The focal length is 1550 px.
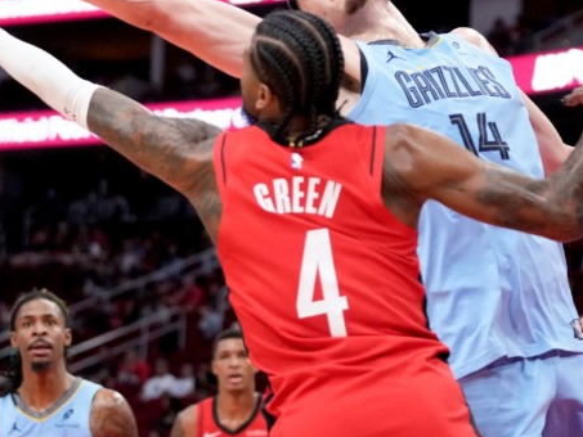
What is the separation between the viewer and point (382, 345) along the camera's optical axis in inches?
126

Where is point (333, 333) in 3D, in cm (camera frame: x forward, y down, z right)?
(323, 24, 9)

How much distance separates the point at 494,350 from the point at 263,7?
24388 mm

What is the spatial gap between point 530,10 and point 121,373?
10857 millimetres

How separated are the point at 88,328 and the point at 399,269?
66.9 ft

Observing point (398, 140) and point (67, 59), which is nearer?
point (398, 140)

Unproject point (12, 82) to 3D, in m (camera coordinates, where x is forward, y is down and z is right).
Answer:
(30.13, -2.64, -5.43)

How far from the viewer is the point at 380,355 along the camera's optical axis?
3207mm

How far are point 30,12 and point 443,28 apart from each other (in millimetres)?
7618

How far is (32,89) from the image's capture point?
3.97 meters

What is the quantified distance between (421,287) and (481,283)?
558 millimetres

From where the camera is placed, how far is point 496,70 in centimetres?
416

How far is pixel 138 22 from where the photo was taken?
424 centimetres

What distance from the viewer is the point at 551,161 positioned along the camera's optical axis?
461cm

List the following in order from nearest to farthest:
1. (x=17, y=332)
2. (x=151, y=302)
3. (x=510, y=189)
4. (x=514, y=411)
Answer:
(x=510, y=189), (x=514, y=411), (x=17, y=332), (x=151, y=302)

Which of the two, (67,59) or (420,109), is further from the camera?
(67,59)

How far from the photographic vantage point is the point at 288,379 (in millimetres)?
3288

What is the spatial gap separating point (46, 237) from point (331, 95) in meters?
24.3

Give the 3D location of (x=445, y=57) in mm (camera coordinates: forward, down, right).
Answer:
(4114, -431, 413)

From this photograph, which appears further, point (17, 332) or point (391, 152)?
point (17, 332)

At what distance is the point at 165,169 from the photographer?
3542 mm

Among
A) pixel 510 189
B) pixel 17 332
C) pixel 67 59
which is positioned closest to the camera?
pixel 510 189

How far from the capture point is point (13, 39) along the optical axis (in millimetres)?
4043
